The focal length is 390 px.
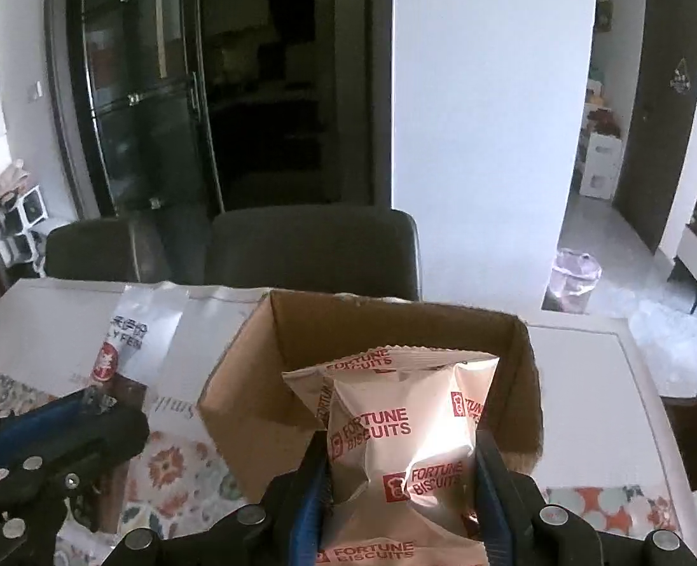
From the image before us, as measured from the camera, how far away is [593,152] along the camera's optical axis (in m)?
2.72

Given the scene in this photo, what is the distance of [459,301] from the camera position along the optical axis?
1.49 m

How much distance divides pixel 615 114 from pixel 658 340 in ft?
7.75

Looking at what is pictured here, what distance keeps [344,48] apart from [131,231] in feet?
3.19

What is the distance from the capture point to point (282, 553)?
0.06 metres

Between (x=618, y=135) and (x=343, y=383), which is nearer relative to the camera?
(x=343, y=383)

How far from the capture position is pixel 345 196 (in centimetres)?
157.9

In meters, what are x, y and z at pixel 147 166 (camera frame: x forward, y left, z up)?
(1.567, 0.919, 0.547)

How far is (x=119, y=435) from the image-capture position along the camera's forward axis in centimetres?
10.2

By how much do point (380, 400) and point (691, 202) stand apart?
2.58 metres

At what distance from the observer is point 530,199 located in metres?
1.19

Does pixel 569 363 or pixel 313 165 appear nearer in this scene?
pixel 569 363

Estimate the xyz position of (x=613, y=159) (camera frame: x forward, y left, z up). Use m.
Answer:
(2.667, -2.178, 1.140)

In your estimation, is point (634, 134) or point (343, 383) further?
point (634, 134)

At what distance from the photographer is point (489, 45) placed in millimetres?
954

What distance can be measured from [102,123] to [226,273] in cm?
147.4

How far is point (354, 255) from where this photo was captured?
61.7 cm

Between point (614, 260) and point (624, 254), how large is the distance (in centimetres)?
16.6

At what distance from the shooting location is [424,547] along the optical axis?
78mm

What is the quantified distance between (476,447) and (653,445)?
1.348 feet

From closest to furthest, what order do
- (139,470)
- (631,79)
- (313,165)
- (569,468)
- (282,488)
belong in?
(282,488)
(569,468)
(139,470)
(313,165)
(631,79)

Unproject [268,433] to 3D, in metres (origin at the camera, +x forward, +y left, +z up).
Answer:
(0.233, 0.053, -0.094)

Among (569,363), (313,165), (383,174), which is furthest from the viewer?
(313,165)
